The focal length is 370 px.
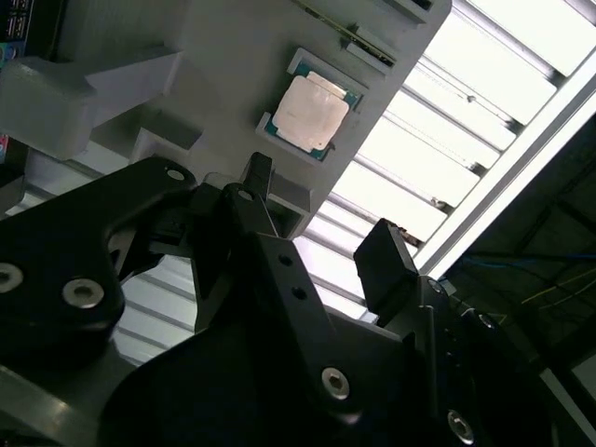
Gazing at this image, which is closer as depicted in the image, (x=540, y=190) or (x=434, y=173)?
(x=434, y=173)

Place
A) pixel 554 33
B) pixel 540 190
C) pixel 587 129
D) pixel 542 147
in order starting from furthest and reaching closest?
pixel 540 190 → pixel 587 129 → pixel 542 147 → pixel 554 33

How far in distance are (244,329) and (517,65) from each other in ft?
0.910

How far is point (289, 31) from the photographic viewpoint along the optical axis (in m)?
0.240

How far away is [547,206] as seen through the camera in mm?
1187

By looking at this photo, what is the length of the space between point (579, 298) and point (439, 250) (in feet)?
4.649

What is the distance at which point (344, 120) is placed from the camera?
10.39 inches

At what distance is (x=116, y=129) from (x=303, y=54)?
0.148 metres

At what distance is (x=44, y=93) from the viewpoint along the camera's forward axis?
12.8 centimetres

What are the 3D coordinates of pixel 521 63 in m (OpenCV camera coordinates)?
(0.157, -0.111, 0.255)

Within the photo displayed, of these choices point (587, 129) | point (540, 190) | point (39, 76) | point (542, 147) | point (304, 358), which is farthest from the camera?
point (540, 190)

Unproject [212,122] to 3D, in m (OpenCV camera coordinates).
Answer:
(-0.061, -0.073, 0.270)

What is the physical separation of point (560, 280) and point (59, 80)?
1603 mm

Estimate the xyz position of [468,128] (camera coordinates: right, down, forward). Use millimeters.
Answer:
(130, -70, 277)

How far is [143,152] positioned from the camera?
24.9cm

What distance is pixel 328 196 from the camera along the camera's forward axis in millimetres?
305

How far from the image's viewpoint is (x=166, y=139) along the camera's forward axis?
238 mm

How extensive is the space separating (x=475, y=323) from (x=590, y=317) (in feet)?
5.646

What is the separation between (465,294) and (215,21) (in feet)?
4.484

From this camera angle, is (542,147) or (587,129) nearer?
(542,147)

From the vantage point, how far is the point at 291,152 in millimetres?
267

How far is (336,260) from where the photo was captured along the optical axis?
1.097 ft

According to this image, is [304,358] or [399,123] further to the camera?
[399,123]
